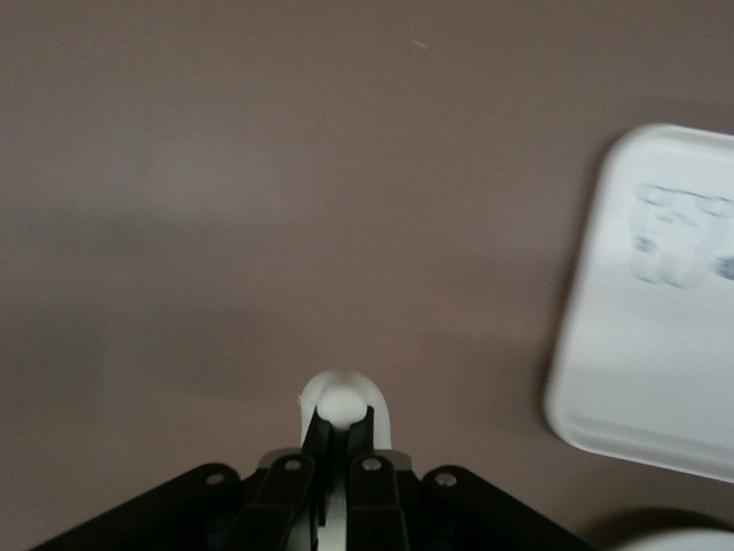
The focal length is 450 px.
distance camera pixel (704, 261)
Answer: about 29.3 centimetres
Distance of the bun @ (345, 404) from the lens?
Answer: about 14.4 centimetres
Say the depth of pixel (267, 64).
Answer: about 30.2 centimetres
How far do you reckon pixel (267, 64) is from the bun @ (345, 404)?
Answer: about 25.3 centimetres
